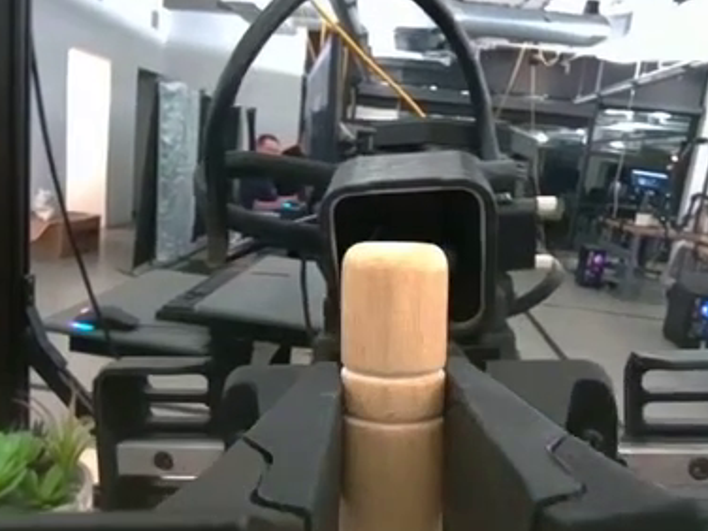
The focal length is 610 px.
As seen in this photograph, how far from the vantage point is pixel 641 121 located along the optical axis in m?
5.907

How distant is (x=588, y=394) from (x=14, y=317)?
2.106ft

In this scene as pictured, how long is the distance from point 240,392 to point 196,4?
6306 mm

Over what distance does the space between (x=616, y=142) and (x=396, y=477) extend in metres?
6.530

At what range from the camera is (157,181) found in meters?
5.041

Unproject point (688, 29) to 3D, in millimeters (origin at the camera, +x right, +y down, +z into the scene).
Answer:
(2743, -1940, 5149)

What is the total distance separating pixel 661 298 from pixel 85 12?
19.698ft

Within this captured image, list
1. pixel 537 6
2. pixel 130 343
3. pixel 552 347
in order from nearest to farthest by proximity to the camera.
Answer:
pixel 130 343 < pixel 552 347 < pixel 537 6

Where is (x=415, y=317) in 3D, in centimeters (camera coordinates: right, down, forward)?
(1.0, 0.8, 9.8)

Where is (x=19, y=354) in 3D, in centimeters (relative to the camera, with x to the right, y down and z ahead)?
(-36.3, 9.7, 64.1)

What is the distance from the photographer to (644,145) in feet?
19.394

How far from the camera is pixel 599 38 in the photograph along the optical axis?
17.669 ft

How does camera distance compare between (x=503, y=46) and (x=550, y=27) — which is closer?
(x=550, y=27)

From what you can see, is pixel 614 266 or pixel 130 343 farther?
pixel 614 266

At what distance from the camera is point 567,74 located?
5.945 meters

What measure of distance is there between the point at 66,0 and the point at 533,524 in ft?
20.695

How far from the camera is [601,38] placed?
5381mm

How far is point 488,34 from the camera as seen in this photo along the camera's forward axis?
212.18 inches

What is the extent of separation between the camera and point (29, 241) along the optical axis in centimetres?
63.3

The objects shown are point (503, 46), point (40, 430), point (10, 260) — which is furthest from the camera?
point (503, 46)

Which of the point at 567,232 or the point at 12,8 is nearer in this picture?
the point at 12,8

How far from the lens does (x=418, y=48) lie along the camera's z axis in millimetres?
5709

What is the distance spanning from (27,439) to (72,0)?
5.840 metres
